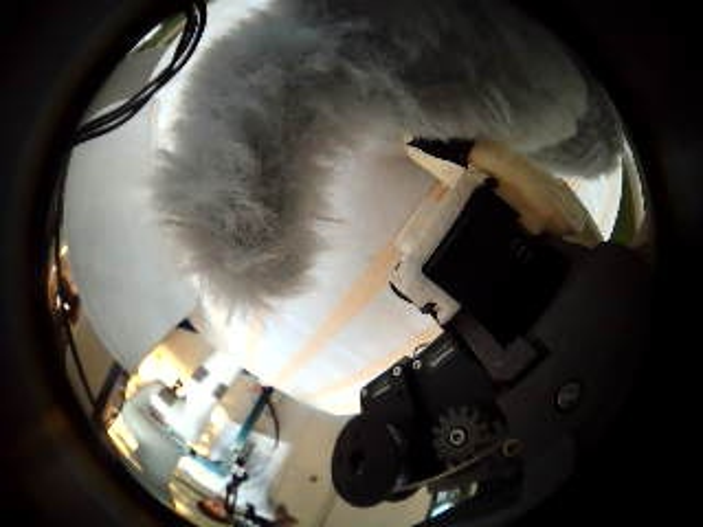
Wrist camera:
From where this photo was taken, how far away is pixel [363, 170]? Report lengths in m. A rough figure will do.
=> 0.08 m
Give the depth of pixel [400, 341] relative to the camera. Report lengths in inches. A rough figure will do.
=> 5 in
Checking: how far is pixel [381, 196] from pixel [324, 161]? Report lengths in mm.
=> 35 mm
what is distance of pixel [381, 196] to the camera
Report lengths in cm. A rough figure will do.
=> 8 cm
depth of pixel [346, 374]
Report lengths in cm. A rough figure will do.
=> 17 cm
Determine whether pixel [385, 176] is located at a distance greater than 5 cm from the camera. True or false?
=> true
